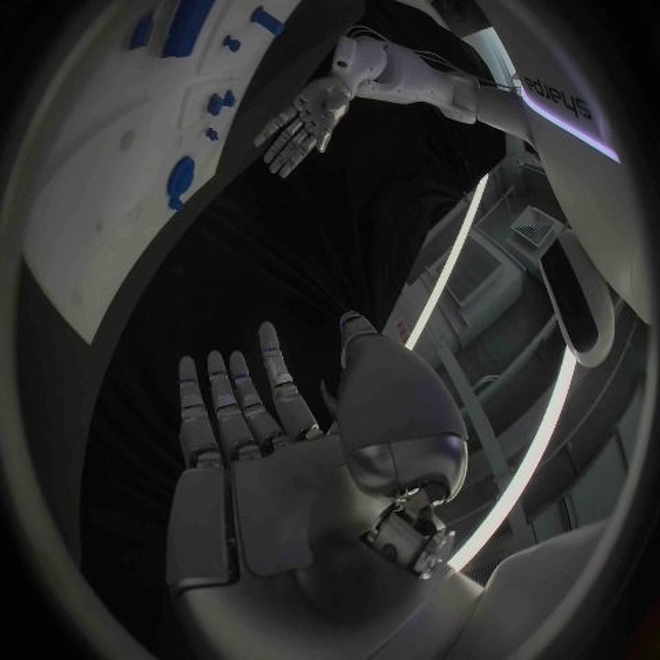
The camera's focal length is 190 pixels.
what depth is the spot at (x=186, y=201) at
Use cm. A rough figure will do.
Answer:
About 30 cm.
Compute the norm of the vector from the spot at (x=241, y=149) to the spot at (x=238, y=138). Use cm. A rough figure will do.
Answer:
That's roughly 7 cm.
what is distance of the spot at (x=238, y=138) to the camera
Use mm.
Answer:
Depth: 338 mm.
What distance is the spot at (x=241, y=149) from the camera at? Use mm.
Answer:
It's about 396 mm away.
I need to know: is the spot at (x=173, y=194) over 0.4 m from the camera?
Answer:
no
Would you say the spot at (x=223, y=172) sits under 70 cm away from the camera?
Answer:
yes
